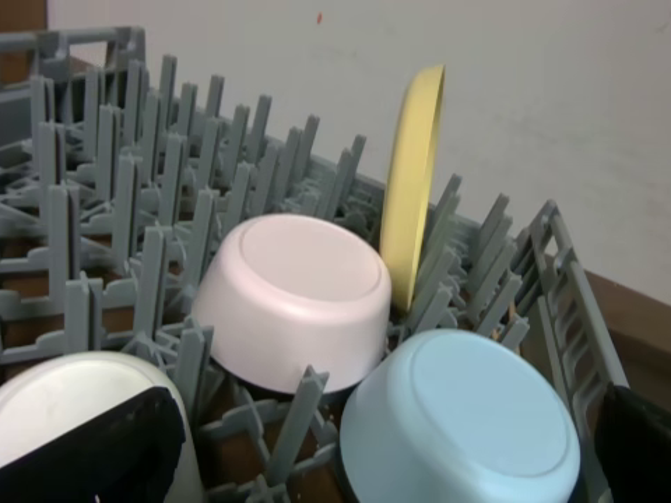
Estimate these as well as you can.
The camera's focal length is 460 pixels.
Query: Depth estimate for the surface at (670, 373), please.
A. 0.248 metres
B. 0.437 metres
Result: B
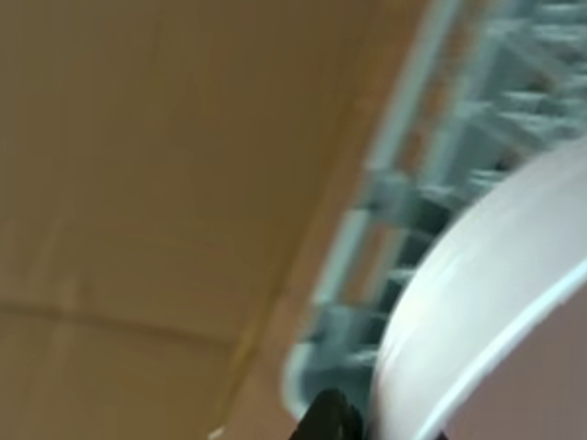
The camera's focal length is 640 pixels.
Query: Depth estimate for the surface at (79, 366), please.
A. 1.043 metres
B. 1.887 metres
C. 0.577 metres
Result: C
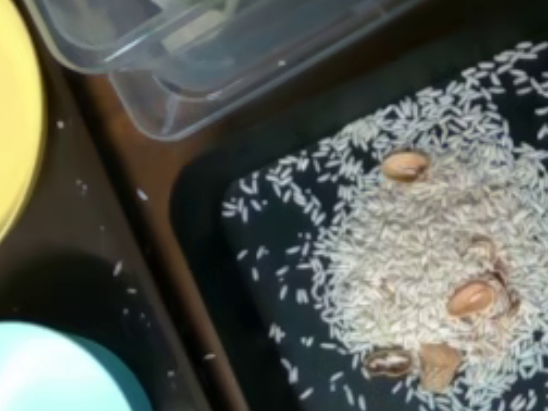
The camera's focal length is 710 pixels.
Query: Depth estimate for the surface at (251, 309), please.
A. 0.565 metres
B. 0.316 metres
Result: B
